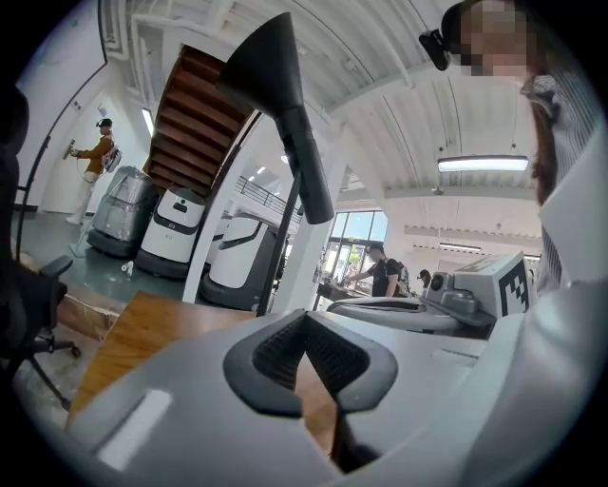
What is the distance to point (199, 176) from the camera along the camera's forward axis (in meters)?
2.05

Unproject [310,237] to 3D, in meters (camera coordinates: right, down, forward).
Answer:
(0.074, -0.047, 1.366)

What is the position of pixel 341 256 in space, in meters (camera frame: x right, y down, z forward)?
(2.182, 0.792, 7.803)

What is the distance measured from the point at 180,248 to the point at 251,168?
696.5cm

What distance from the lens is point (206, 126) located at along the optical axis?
1.47 m

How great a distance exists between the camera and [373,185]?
2337 millimetres

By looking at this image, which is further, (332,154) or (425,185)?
(425,185)

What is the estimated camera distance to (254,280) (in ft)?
4.88

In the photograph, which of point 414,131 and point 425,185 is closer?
point 414,131

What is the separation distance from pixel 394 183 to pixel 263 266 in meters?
2.70

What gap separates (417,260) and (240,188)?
8.66 m

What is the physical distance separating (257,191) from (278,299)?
6.92 m

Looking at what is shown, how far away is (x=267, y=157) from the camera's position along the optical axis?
21.063 feet

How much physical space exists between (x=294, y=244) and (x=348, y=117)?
5.885ft

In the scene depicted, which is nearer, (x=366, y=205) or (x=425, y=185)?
(x=425, y=185)

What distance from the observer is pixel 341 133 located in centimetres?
156.3

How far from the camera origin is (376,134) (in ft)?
5.12

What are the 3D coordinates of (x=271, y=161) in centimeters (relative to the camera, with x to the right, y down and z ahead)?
(-157.2, -409.3, 659.4)

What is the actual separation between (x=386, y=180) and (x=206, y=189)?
3.41m

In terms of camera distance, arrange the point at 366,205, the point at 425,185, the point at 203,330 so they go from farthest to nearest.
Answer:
the point at 366,205 → the point at 425,185 → the point at 203,330

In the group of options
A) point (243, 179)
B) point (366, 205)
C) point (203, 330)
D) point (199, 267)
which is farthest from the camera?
point (366, 205)

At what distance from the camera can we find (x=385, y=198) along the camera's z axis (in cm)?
261.5

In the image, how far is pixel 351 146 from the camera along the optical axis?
68.75 inches
